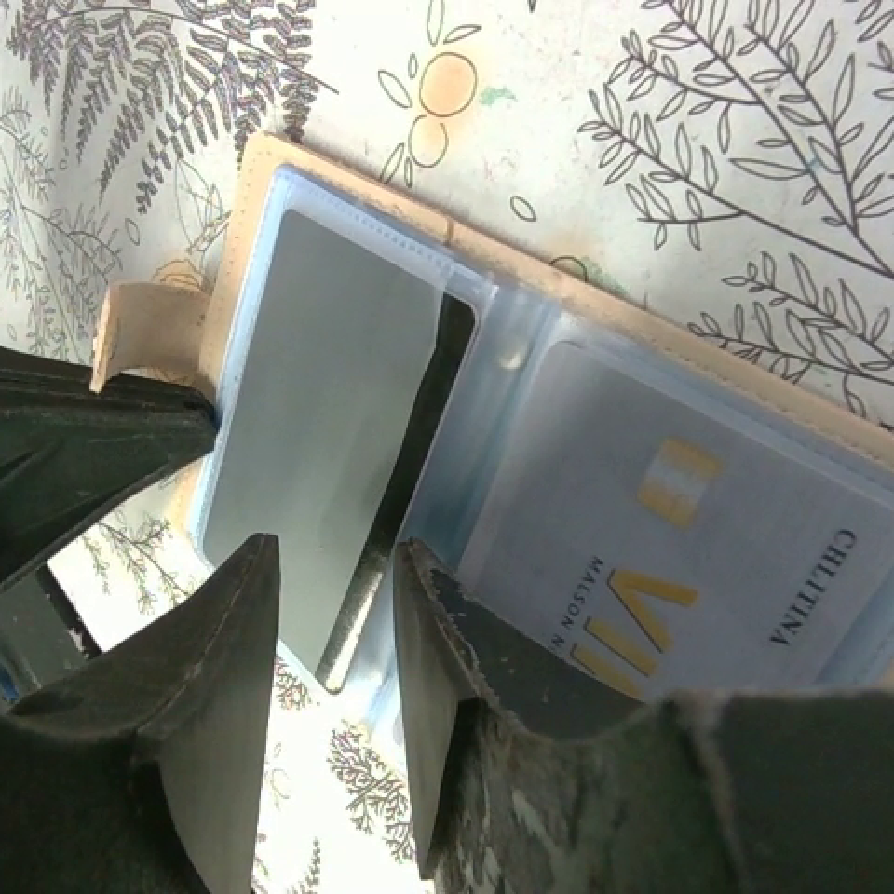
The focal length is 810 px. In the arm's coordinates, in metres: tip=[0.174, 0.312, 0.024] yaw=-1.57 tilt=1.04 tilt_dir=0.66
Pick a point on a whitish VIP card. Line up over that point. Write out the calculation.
Whitish VIP card: at (684, 550)
Where the gripper would land: (382, 544)
Offset right in the picture ≈ 0.059 m
Offset up in the picture ≈ 0.008 m
Picture right, in the arm's axes = (cos(yaw), sin(yaw)) = (cos(-1.57), sin(-1.57)) = (0.001, -1.000)
Picture up, in the arm's axes = (-sin(yaw), cos(yaw)) = (1.000, 0.001)
Move = offset right × picture right + offset up × picture up = 0.059 × (0.001, -1.000) + 0.008 × (1.000, 0.001) = (0.008, -0.059) m
New position = tip + move = (0.174, 0.312) + (0.008, -0.059) = (0.182, 0.253) m
Distance to move = √(0.008² + (-0.059)²) = 0.060 m
Lined up before moving (within 0.02 m)? 0.060 ≥ 0.02, so no
